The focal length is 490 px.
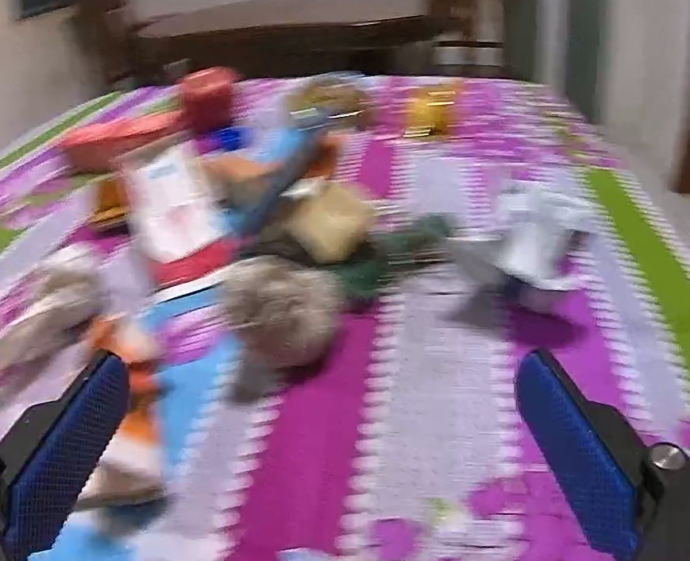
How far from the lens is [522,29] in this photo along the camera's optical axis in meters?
2.17

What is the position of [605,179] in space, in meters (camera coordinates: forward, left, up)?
(0.397, -0.240, 0.085)

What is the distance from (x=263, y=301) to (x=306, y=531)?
10.3 centimetres

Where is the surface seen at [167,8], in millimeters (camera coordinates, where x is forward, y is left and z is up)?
(2220, 962, 1448)

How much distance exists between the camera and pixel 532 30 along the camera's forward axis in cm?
217.2

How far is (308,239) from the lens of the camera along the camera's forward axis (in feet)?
0.91

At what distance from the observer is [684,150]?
1745 millimetres

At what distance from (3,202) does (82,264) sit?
0.28m

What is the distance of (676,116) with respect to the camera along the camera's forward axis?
177.7 cm

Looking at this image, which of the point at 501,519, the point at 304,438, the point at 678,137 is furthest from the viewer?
the point at 678,137

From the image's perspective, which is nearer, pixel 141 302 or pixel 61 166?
pixel 141 302

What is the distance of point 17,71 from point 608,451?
207.7 centimetres

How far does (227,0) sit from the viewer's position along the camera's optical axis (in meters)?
2.17

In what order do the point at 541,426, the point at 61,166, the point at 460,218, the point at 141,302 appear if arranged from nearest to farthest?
the point at 541,426, the point at 141,302, the point at 460,218, the point at 61,166

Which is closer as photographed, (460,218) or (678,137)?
(460,218)

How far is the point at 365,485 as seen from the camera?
186 millimetres

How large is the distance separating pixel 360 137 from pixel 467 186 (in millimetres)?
153

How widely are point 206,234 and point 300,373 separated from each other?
0.13 meters

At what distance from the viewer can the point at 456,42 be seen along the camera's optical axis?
2.13 meters

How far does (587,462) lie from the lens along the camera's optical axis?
0.08m

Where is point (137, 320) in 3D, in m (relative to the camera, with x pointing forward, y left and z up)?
(0.274, 0.123, -0.026)

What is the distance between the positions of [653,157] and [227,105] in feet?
7.54

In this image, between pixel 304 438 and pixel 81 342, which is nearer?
pixel 304 438
